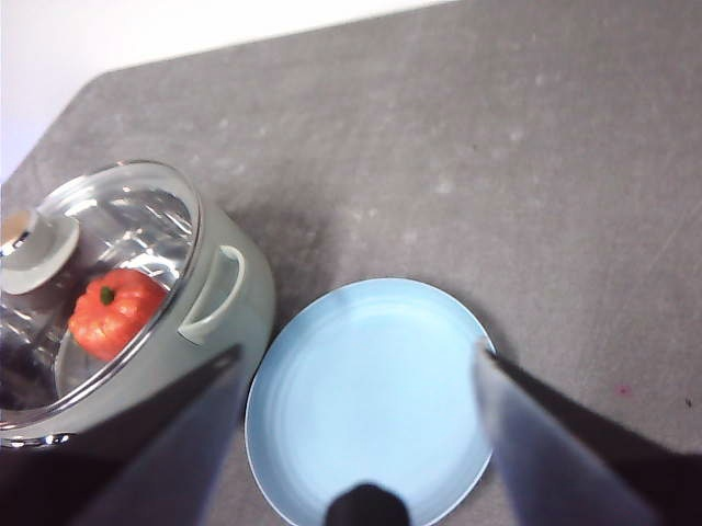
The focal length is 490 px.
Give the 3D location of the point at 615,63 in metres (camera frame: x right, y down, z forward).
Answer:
(0.257, -0.200, 0.500)

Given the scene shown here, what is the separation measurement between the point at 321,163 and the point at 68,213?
0.26m

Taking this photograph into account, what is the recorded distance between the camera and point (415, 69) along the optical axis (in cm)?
61.4

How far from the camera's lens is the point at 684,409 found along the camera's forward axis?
314 millimetres

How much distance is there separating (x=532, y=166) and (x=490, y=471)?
0.28 metres

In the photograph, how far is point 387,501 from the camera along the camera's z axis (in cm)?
34.1

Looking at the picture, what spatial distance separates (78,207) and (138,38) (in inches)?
22.93

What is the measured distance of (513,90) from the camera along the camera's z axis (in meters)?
0.53

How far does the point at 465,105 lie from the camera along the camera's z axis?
54.4cm

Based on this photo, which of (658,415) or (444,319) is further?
(444,319)

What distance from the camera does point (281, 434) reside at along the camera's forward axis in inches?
15.60

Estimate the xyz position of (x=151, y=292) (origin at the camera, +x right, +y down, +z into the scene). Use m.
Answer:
(-0.171, 0.025, 0.408)

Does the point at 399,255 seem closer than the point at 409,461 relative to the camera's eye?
No

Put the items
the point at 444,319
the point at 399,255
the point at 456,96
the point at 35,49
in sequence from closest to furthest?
the point at 444,319, the point at 399,255, the point at 456,96, the point at 35,49

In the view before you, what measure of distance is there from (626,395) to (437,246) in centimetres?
19.3

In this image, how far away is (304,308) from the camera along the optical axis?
0.47m

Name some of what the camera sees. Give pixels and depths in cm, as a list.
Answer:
- blue plate (368,396): 39.2 cm

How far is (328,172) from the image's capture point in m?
0.56
